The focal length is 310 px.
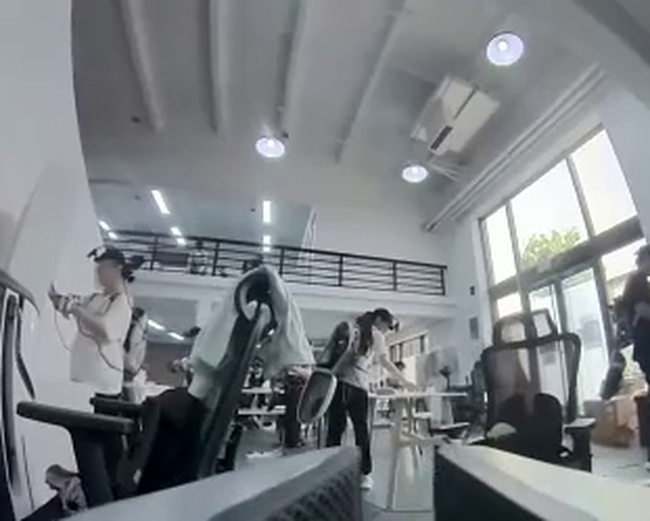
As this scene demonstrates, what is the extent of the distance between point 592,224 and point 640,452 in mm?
3141

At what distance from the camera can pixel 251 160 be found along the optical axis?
22.122 feet

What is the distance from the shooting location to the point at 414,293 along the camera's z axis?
19.640ft

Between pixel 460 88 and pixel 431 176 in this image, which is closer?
pixel 460 88

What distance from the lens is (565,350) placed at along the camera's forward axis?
1116mm

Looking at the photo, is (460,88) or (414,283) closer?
(460,88)

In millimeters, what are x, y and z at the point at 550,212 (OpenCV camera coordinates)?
(3642, -869, 4302)

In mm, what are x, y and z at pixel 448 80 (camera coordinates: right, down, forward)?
(1734, -2755, 4167)

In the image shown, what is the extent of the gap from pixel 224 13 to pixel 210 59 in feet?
2.98

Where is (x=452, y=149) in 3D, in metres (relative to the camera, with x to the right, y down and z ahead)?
(2.259, -2.082, 5.303)

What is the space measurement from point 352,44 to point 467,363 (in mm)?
5998

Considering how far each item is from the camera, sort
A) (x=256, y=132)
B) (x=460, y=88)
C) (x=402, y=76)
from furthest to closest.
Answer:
(x=256, y=132)
(x=402, y=76)
(x=460, y=88)

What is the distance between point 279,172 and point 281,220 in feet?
3.58

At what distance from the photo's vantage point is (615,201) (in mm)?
3163

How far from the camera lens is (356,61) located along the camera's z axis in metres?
4.99

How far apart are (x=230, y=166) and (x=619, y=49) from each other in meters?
6.70

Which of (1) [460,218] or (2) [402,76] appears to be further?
(1) [460,218]

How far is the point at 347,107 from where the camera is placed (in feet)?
19.22

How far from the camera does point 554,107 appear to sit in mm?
3646

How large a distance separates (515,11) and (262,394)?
6.29m

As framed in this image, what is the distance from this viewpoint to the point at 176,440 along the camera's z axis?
0.72m

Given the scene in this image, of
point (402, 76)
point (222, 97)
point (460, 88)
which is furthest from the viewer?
point (222, 97)

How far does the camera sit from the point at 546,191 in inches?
173.94
